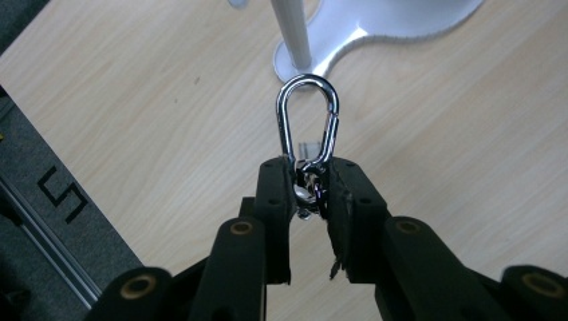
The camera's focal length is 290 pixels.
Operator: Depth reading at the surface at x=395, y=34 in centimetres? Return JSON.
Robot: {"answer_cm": 28}
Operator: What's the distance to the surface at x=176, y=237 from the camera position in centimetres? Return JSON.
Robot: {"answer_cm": 33}
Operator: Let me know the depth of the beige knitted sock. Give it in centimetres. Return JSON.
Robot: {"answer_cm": null}
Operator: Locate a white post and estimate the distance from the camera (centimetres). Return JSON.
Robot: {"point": [288, 34], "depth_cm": 22}
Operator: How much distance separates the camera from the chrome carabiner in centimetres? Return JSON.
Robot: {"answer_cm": 31}
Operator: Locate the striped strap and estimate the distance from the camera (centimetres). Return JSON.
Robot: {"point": null, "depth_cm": null}
